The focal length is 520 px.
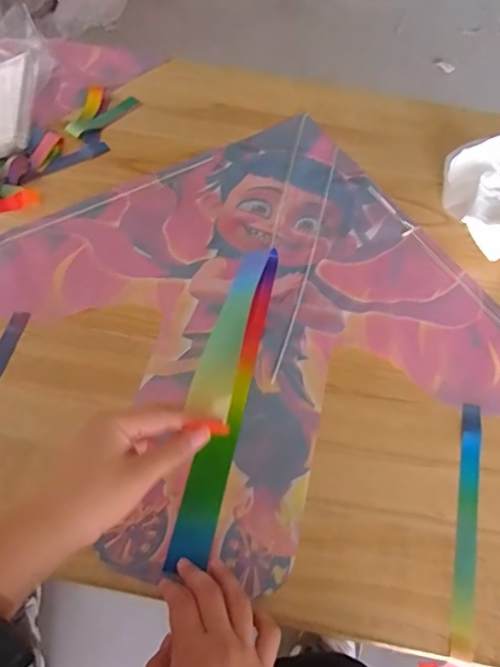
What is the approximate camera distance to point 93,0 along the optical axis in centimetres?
171.1

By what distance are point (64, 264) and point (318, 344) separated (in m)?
0.322

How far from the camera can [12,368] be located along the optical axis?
583 millimetres

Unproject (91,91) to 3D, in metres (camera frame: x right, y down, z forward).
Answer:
(-0.231, -0.355, 0.794)

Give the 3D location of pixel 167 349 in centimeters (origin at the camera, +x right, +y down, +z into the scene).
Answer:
(-9.2, 1.8, 59.2)

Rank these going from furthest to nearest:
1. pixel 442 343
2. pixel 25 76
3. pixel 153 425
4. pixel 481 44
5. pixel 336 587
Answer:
1. pixel 481 44
2. pixel 25 76
3. pixel 442 343
4. pixel 336 587
5. pixel 153 425

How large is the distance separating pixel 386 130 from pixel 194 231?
33.8 cm

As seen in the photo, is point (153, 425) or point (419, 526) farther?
point (419, 526)

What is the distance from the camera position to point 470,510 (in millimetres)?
498

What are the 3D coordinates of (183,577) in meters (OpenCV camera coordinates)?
(-0.057, 0.211, 0.454)

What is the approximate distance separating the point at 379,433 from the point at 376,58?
1.523 metres

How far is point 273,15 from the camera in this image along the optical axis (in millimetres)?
1833

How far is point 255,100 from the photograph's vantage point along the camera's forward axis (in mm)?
799

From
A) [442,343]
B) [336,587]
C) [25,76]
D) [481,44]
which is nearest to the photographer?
[336,587]

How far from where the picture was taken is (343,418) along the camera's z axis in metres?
0.552

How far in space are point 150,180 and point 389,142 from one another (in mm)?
349

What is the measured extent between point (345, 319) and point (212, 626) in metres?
0.353

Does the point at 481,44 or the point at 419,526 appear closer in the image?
the point at 419,526

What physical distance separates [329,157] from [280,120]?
0.335 ft

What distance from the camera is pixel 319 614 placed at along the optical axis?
0.461 metres

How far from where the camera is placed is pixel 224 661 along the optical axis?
38.3 cm

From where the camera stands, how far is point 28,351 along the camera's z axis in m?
0.592

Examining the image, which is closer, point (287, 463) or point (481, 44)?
point (287, 463)
